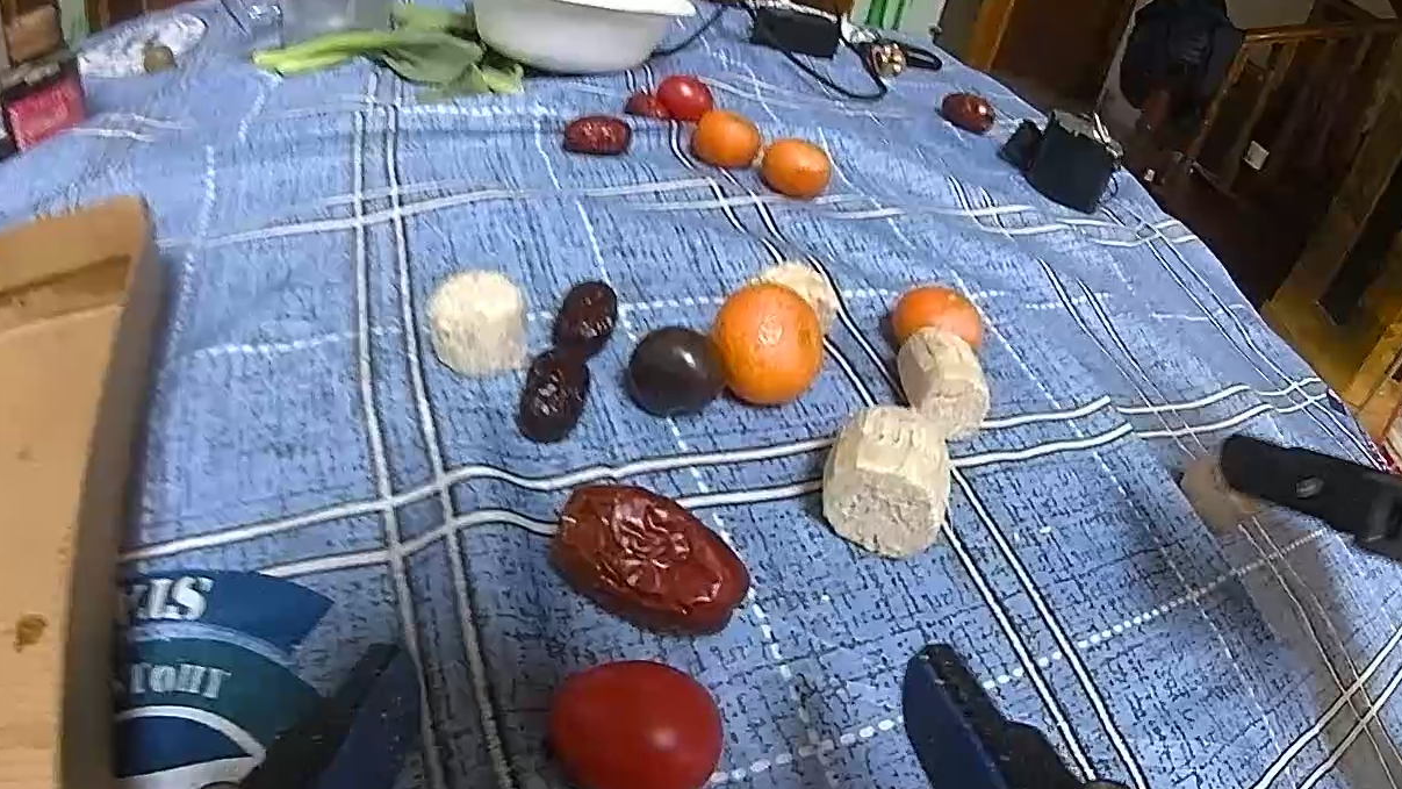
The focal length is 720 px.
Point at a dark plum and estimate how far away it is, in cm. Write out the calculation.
Position in the image: (675, 370)
Endpoints: (624, 380), (718, 362)
Span in the image = sqrt((718 - 624)^2 + (380 - 362)^2) = 96 px
Actual span: about 2.7 cm
Distance from the camera = focal length * actual span / span in the image = 720 * 2.7 / 96 = 20.3 cm
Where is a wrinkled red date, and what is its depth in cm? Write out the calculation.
Position in the image: (649, 559)
Endpoints: (559, 518), (742, 603)
Span in the image = sqrt((742 - 559)^2 + (603 - 518)^2) = 202 px
Actual span: about 4.4 cm
Distance from the camera = focal length * actual span / span in the image = 720 * 4.4 / 202 = 15.7 cm
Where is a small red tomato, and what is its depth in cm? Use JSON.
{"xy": [634, 733], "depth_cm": 12.1}
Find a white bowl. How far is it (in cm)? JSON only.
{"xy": [568, 13], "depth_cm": 33.5}
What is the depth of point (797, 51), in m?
0.516
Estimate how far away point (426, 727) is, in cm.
13.7
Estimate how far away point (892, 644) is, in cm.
16.9
